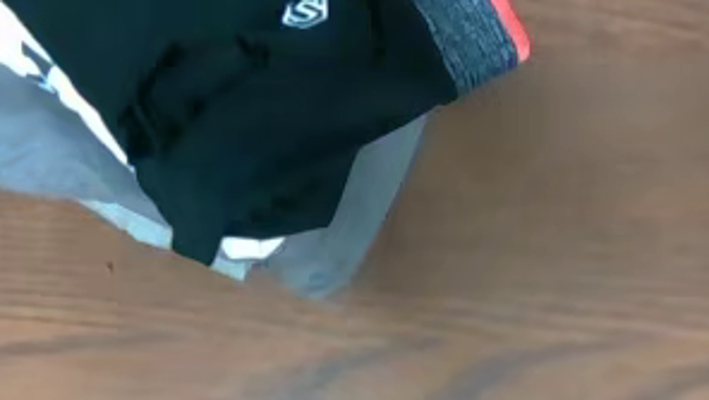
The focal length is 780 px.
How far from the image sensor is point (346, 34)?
1.113ft

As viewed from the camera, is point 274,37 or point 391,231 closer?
point 274,37

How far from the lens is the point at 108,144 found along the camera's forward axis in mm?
373

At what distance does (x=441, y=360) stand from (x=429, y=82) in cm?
15.4

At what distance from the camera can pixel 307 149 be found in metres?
0.343

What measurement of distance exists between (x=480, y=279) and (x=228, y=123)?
0.576 ft

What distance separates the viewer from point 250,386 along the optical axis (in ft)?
1.384

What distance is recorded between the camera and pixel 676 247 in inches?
17.11

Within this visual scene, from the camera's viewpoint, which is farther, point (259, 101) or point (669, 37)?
point (669, 37)

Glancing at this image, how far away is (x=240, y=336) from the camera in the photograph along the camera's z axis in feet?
1.411

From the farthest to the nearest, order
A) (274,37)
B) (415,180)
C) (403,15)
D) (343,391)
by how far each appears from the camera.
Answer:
(415,180) > (343,391) > (403,15) > (274,37)

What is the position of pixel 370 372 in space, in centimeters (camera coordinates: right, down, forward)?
(0.9, 9.5, 42.1)

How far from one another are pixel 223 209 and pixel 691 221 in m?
0.268

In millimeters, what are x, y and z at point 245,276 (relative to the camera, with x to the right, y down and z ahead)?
(-60, 43, 439)

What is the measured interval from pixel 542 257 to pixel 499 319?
4.4 cm

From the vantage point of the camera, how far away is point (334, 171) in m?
0.360

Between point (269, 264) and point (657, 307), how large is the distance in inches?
8.61

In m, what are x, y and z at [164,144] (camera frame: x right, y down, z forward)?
(-0.078, -0.022, 0.337)

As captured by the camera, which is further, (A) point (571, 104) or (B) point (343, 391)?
(A) point (571, 104)

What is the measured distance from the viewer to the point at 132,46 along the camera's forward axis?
1.065 ft

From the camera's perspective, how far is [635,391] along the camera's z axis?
1.351 ft

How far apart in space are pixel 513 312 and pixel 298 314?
4.73 inches

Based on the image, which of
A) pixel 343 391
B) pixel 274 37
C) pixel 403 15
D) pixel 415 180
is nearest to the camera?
pixel 274 37
